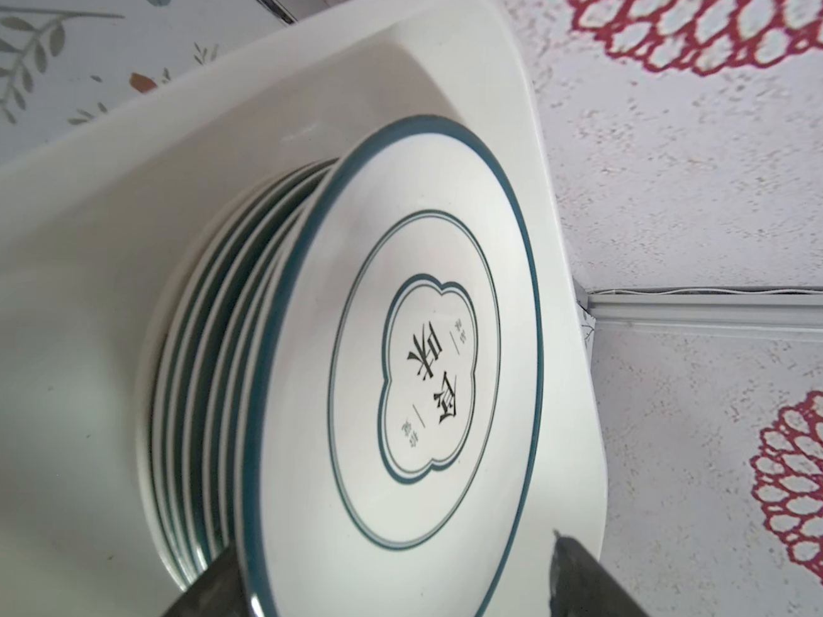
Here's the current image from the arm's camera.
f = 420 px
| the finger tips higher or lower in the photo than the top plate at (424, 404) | lower |
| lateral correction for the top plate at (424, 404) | right by 0.5 cm |
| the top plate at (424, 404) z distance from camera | 16.1 cm |
